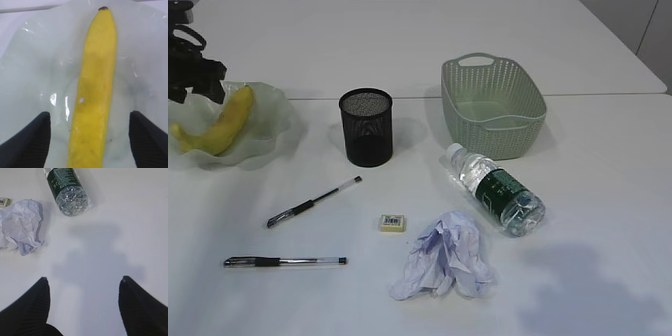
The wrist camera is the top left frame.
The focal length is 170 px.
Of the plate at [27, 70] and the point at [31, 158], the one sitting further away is the plate at [27, 70].
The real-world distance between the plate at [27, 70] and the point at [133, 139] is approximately 5.2 inches.
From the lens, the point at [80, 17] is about 7.3 inches away.
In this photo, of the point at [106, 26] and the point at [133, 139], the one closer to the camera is the point at [133, 139].
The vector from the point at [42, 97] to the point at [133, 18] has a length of 5.2 inches.
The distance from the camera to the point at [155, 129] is 3.6 inches.
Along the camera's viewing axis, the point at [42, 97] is 7.7 inches out.
